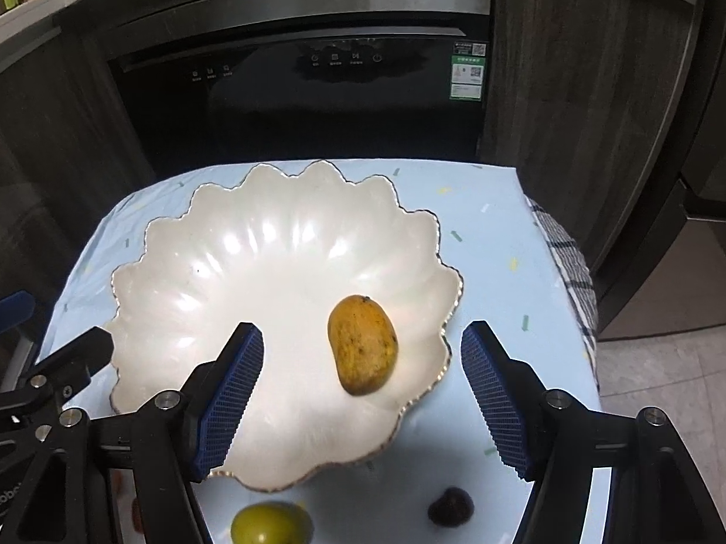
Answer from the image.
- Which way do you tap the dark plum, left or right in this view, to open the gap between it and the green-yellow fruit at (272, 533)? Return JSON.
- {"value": "right"}
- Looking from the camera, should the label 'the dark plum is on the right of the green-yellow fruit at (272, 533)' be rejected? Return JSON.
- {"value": "no"}
